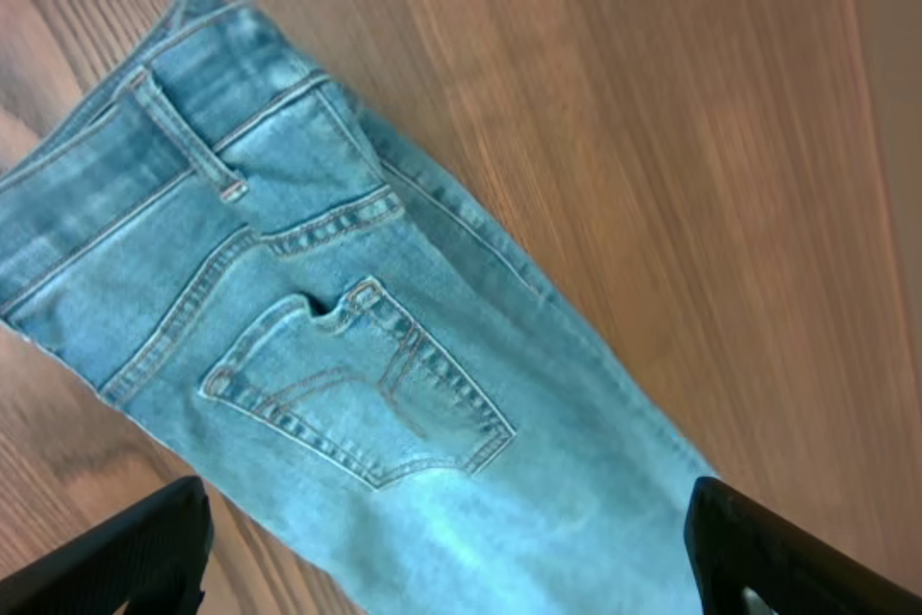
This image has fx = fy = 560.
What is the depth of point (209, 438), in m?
0.28
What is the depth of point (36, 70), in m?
0.24
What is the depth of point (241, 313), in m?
0.28
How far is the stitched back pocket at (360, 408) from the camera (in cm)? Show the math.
True size ≈ 12.9 cm
Endpoints: (265, 312), (423, 471)
Size in the image = √((423 - 265)² + (471 - 312)²) = 224 px
Depth = focal length · true size / size in the image = 560 · 12.9 / 224 = 32.2 cm
